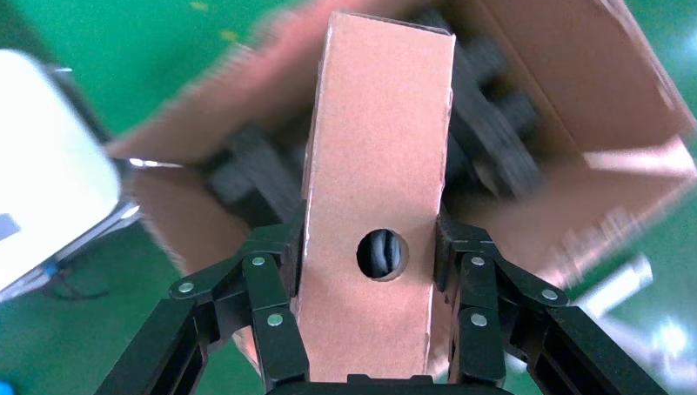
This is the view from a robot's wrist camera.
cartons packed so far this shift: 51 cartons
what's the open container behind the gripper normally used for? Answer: It's a cardboard box, normally used for packing, storing or shipping things.
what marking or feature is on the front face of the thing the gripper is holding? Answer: a round cut-out hole
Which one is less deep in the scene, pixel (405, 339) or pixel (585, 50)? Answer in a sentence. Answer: That would be pixel (405, 339).
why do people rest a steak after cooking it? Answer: Resting lets the juices settle back through the meat so less runs out when it's cut.
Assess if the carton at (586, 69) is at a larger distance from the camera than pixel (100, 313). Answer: No.
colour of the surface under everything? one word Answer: Green
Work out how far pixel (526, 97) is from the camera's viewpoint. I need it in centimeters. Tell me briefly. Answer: 43.0 centimetres or so.
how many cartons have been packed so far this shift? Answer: 51 cartons have been packed so far this shift.
